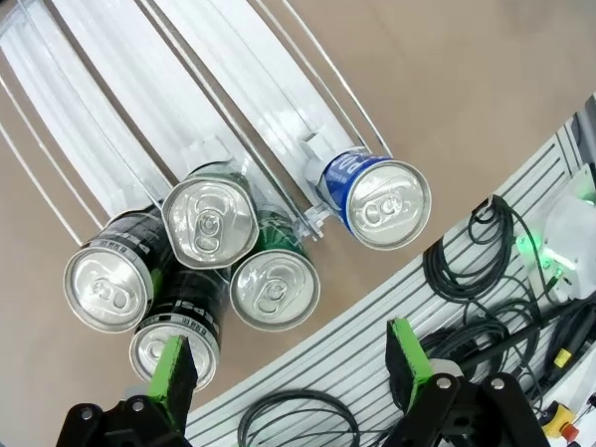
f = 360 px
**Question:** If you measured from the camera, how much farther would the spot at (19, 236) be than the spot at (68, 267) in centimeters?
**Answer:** 12.4 cm

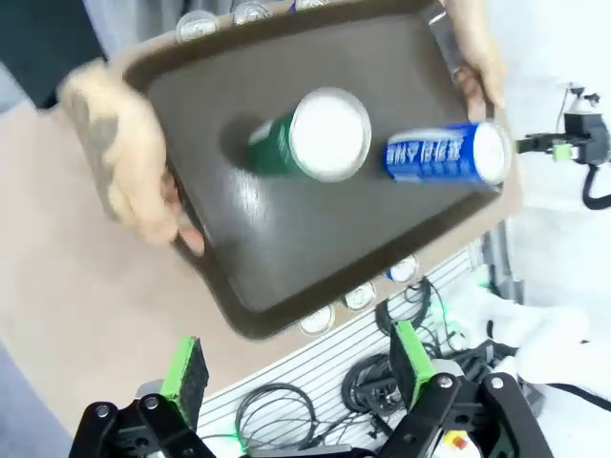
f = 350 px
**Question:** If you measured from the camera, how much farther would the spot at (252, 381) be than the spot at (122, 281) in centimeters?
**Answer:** 26.4 cm

